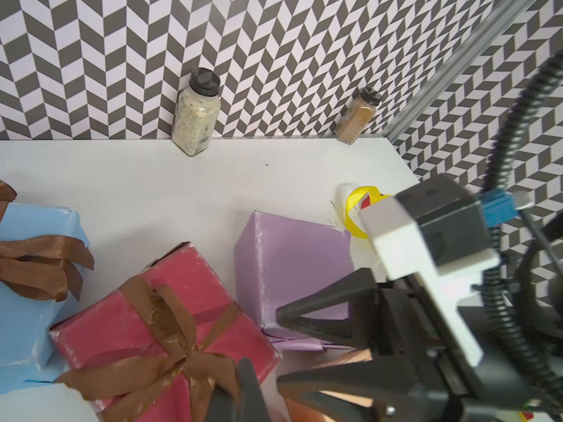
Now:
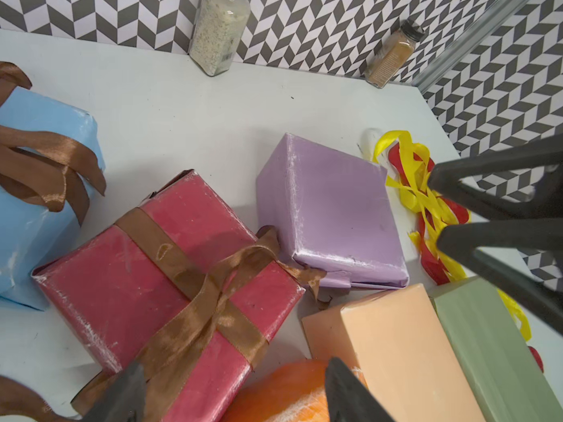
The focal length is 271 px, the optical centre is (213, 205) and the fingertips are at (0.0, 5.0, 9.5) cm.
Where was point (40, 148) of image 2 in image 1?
[39, 251]
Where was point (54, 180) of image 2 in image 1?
[56, 276]
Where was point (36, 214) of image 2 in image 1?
[46, 307]
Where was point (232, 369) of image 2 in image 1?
out of view
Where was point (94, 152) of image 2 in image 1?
[81, 239]
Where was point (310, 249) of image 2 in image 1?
[275, 321]
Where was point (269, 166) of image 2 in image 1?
[243, 239]
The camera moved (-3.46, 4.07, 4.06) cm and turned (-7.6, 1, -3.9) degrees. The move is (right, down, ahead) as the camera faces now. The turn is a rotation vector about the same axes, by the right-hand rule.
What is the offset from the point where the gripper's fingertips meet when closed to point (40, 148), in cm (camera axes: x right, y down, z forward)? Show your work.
In image 1: (39, 251)
Lens distortion: small, but non-square pixels can throw off triangulation
Depth by eye ~ 18.2 cm
Right of the camera ~ -11.7 cm
Down from the camera ~ -3.6 cm
Offset = (right, down, depth) - fingertips = (-11.7, -3.6, 18.2) - (0.0, 5.0, 9.5) = (-11.7, -8.6, 8.7) cm
Between the fingers? no
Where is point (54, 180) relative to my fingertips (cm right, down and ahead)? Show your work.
In image 1: (56, 276)
Lens distortion: small, but non-square pixels can throw off triangulation
Depth by eye ~ 17.8 cm
Right of the camera ~ -10.5 cm
Down from the camera ~ -1.5 cm
Offset = (right, down, depth) - fingertips = (-10.5, -1.5, 17.8) - (0.0, 5.0, 9.5) = (-10.5, -6.5, 8.3) cm
Between the fingers? no
